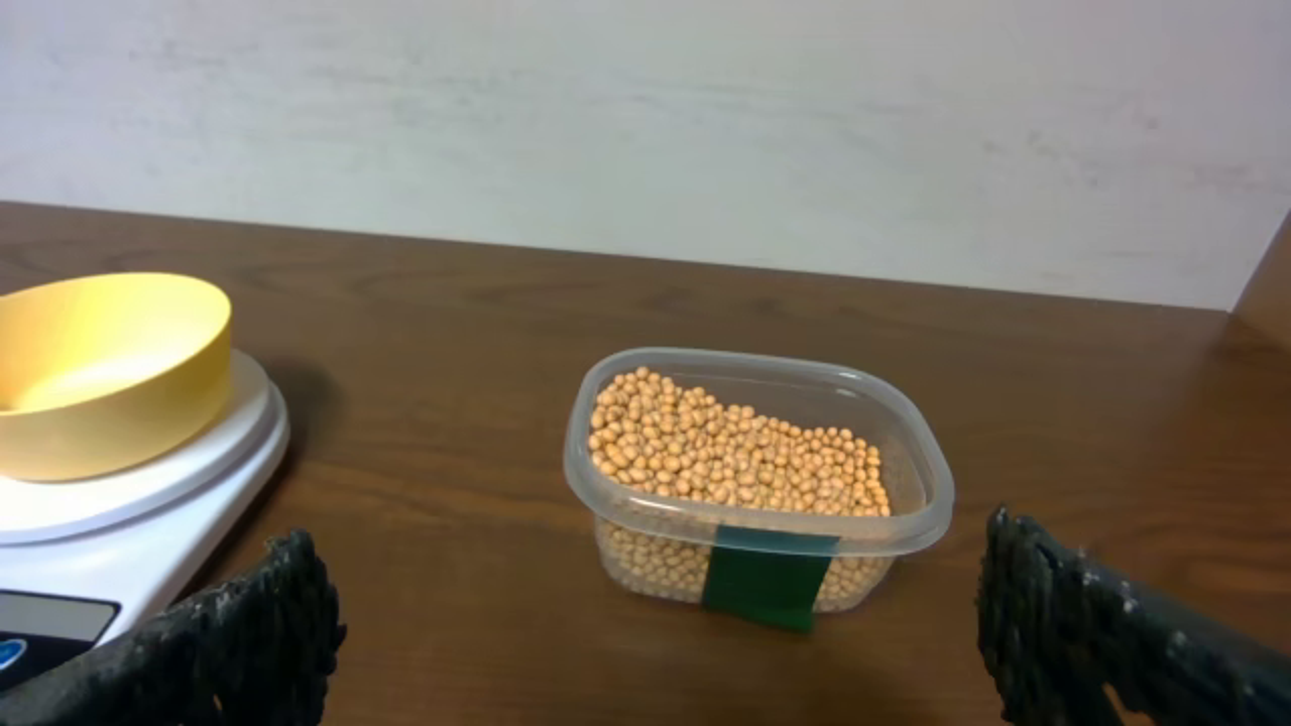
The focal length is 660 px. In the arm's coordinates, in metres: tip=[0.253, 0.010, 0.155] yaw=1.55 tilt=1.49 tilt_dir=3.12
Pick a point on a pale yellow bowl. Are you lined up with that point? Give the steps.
Pale yellow bowl: pixel (113, 339)
Spot straight below the gripper: below the picture
Offset right in the picture: about -0.261 m
Offset up in the picture: about 0.221 m
Picture right, in the arm's axes = (cos(yaw), sin(yaw)) = (cos(1.55), sin(1.55)) = (0.021, 1.000)
Picture up, in the arm's axes = (-sin(yaw), cos(yaw)) = (-1.000, 0.021)
Move = offset right * picture right + offset up * picture up = -0.261 * (0.021, 1.000) + 0.221 * (-1.000, 0.021) = (-0.226, -0.256) m
New position = tip + move = (0.253, 0.010) + (-0.226, -0.256) = (0.027, -0.246) m
Length of the move = sqrt((-0.226)^2 + (-0.256)^2) = 0.341 m
Lined up (within 0.02 m)? 0.341 >= 0.02, so no
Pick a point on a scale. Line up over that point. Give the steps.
Scale: pixel (109, 537)
Spot straight below the gripper: below the picture
Offset right in the picture: about -0.211 m
Offset up in the picture: about 0.130 m
Picture right, in the arm's axes = (cos(yaw), sin(yaw)) = (cos(1.55), sin(1.55)) = (0.021, 1.000)
Picture up, in the arm's axes = (-sin(yaw), cos(yaw)) = (-1.000, 0.021)
Move = offset right * picture right + offset up * picture up = -0.211 * (0.021, 1.000) + 0.130 * (-1.000, 0.021) = (-0.134, -0.208) m
New position = tip + move = (0.253, 0.010) + (-0.134, -0.208) = (0.119, -0.198) m
Length of the move = sqrt((-0.134)^2 + (-0.208)^2) = 0.247 m
Lined up already (within 0.02 m)? 0.247 >= 0.02, so no
